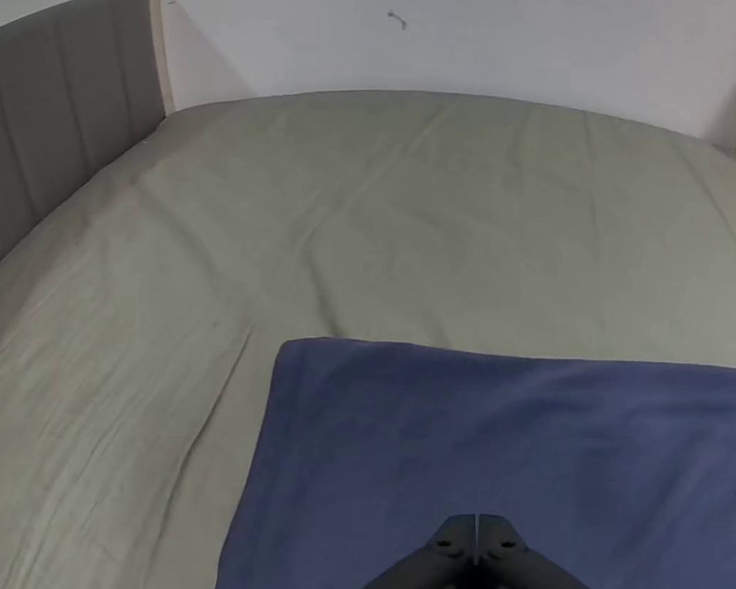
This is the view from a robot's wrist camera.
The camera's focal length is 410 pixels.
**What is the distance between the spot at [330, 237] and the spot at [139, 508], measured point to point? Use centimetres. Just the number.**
28.0

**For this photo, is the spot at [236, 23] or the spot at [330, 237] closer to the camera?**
spot at [330, 237]

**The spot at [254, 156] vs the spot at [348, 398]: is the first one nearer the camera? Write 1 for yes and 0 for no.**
0

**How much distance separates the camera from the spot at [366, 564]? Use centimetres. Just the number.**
17.4

